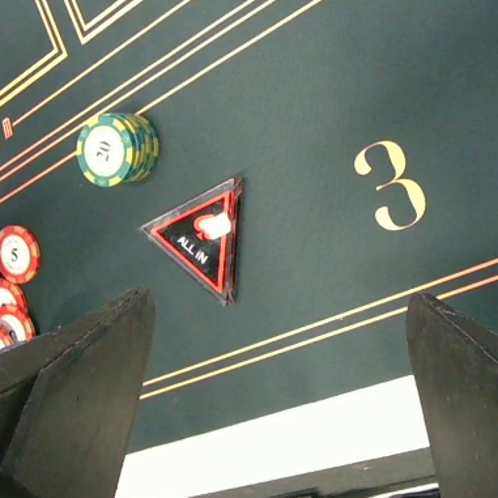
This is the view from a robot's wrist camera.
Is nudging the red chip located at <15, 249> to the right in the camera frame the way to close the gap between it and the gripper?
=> Yes
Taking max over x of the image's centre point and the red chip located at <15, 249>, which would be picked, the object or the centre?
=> The centre
